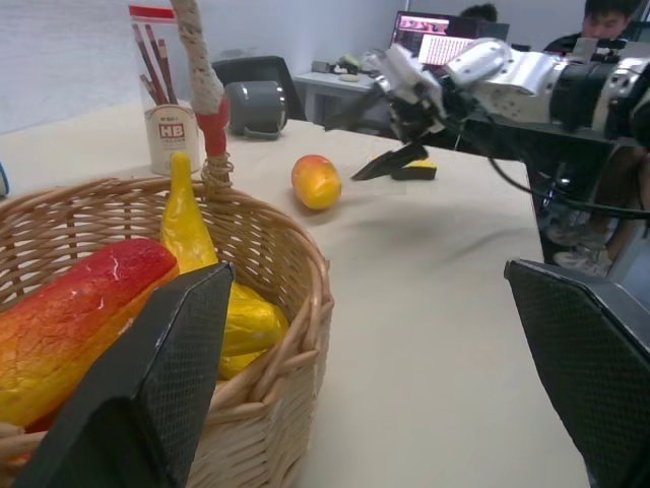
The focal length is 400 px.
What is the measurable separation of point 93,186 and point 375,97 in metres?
0.27

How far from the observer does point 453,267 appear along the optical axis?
399 mm

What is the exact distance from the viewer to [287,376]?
14.9 cm

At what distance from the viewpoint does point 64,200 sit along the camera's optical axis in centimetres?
23.6

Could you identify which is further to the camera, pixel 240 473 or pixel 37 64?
pixel 37 64

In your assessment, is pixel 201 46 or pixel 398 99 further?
pixel 398 99

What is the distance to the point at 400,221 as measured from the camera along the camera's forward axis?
47.7 cm

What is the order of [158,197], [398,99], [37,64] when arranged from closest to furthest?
[158,197], [398,99], [37,64]

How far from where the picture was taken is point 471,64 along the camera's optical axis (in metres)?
0.38

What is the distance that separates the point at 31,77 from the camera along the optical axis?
2.055ft

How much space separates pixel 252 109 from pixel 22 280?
20.33 inches

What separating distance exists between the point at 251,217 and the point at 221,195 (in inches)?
0.95

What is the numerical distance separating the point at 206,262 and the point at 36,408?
0.10m

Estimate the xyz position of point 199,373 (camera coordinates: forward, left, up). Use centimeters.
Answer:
(7.7, 2.4, -2.5)

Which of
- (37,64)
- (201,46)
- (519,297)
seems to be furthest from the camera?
(37,64)

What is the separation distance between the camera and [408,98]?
0.38 m

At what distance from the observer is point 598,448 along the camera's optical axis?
0.229ft

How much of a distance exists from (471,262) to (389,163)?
143 mm

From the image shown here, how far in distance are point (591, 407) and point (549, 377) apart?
0.045 ft

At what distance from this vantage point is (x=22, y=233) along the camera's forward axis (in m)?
0.22

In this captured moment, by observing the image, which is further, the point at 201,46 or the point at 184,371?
the point at 201,46

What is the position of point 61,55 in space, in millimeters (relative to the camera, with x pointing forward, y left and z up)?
(657, 438, 317)

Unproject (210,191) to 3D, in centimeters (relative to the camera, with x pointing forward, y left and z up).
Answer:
(26.5, 7.6, 3.6)
